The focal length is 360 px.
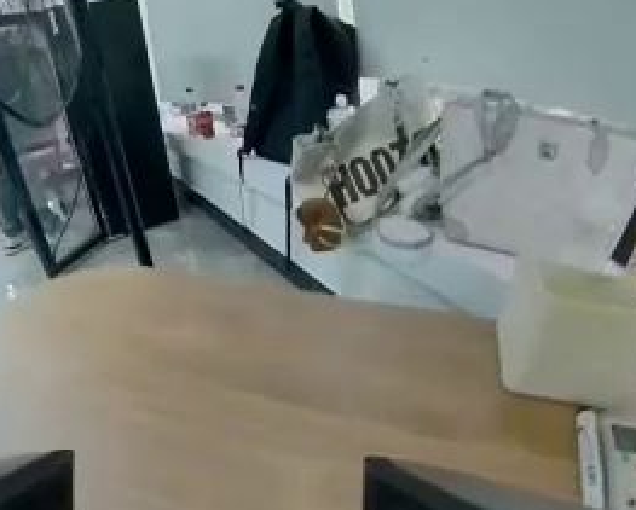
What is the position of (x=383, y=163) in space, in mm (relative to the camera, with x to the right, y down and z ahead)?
(147, -203, 826)

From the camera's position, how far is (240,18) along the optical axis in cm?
138.3

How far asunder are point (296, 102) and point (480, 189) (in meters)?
0.630

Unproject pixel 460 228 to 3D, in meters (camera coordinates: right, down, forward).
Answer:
(0.269, -0.051, 0.700)

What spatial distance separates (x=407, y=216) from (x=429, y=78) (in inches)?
14.87

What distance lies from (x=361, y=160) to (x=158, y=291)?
554 millimetres

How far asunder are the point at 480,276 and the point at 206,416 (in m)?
0.537

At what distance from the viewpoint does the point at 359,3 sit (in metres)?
0.966

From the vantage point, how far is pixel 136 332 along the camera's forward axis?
0.381 m

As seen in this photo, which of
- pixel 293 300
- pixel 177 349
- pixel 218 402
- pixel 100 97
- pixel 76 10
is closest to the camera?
pixel 218 402

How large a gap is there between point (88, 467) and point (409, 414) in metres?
0.279

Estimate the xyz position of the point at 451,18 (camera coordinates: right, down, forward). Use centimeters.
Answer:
(31.9, -52.8, 77.2)

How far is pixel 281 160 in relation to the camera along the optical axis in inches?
46.22

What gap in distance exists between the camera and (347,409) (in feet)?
1.006

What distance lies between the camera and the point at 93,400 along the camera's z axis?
293 millimetres

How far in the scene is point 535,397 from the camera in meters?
0.319

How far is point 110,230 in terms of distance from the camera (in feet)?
5.337

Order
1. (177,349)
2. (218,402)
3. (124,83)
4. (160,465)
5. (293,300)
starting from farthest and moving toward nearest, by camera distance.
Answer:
(124,83)
(293,300)
(177,349)
(218,402)
(160,465)

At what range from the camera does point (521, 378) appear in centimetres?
31.7

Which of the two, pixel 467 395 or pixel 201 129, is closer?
pixel 467 395

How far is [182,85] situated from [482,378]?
223.0 cm

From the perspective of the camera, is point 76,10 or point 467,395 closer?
point 467,395

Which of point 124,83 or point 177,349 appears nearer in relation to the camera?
point 177,349
